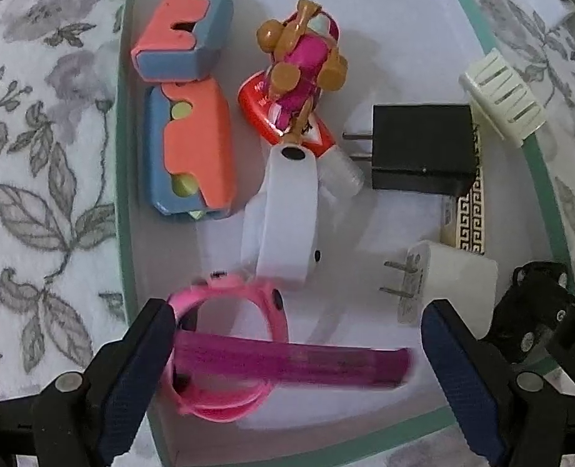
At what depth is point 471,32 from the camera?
22.3cm

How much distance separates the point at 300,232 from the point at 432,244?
2.71 inches

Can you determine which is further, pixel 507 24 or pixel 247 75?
pixel 507 24

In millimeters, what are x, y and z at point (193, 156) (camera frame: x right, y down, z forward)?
(-41, -33, 160)

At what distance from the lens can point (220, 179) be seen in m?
0.160

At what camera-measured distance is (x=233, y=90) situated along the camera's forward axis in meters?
0.193

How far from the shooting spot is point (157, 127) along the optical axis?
162 millimetres

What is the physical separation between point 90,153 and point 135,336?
0.412ft

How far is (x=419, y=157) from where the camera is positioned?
0.166 metres

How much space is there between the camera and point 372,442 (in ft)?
0.487

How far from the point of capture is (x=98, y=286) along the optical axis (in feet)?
0.535

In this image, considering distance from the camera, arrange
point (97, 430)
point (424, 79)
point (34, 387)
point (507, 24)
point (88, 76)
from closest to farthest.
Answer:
1. point (97, 430)
2. point (34, 387)
3. point (88, 76)
4. point (424, 79)
5. point (507, 24)

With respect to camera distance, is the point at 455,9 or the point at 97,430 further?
the point at 455,9

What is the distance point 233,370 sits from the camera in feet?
0.452

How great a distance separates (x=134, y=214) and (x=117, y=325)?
0.052m

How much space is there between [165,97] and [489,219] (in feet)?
0.619

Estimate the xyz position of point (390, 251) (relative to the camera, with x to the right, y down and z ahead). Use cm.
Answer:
(5.2, 0.9, 18.9)
